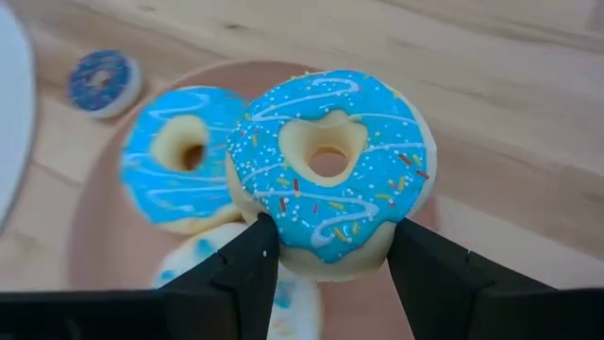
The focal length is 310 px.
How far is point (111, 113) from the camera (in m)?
0.200
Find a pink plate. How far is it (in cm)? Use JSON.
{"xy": [120, 248], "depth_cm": 17.8}
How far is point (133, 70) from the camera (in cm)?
20.5
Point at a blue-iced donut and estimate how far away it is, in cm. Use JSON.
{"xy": [176, 192], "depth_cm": 15.2}
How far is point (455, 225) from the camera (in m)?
0.166
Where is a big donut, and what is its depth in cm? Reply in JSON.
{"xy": [336, 111], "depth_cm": 11.1}
